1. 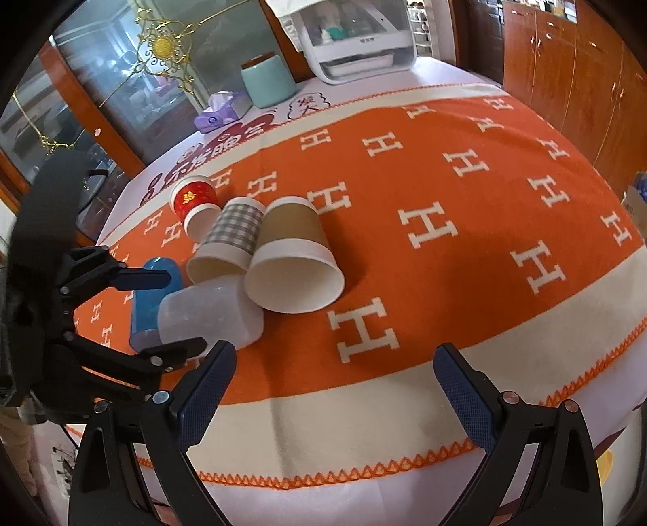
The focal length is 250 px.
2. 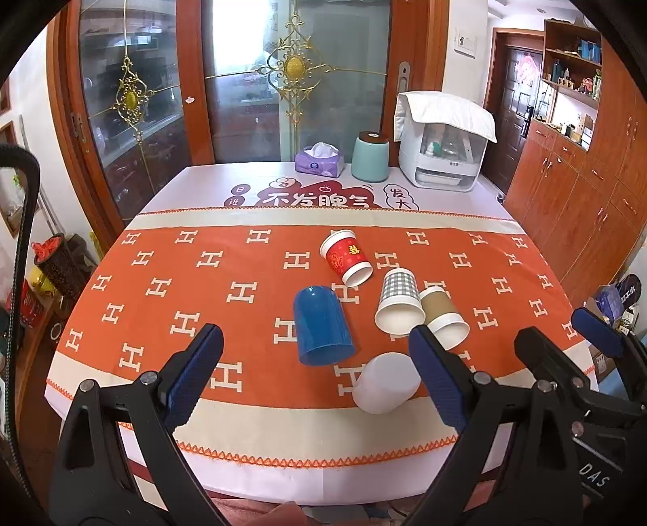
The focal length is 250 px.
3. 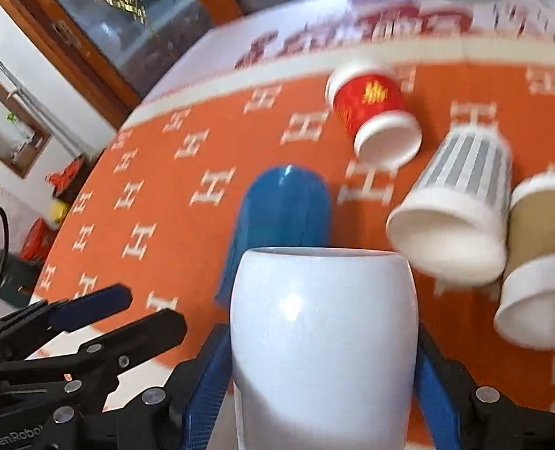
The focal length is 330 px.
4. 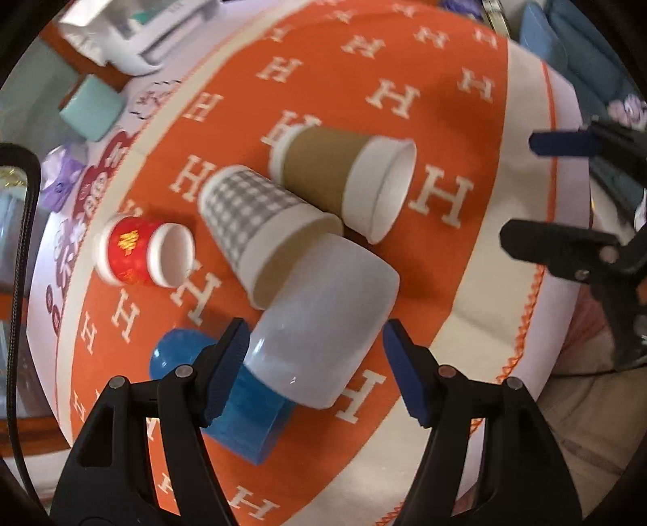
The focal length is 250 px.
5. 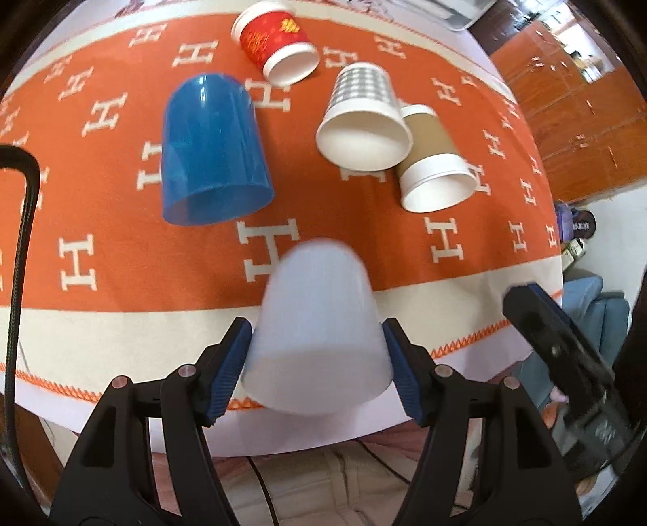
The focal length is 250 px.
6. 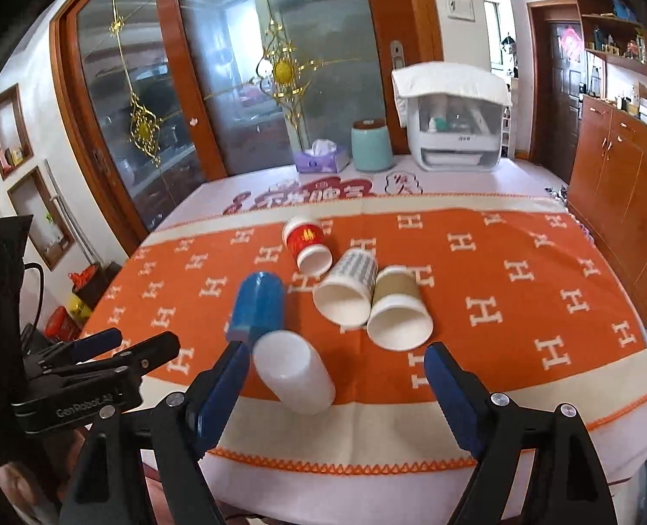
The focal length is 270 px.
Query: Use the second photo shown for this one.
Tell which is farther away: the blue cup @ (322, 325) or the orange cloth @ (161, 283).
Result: orange cloth
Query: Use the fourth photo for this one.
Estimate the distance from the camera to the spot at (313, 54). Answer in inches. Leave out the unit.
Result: 9.9
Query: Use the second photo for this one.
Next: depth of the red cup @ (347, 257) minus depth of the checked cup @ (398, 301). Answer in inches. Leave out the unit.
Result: 3.3
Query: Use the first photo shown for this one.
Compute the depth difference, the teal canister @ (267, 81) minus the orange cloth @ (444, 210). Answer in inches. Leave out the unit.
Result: 8.1
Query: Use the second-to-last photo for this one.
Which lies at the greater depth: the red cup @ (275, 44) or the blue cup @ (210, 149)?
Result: red cup
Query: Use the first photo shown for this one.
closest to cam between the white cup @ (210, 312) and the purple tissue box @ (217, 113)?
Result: white cup
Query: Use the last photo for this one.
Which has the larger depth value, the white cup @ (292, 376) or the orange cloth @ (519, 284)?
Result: orange cloth
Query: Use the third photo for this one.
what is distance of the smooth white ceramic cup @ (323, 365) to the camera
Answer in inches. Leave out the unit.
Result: 3.3
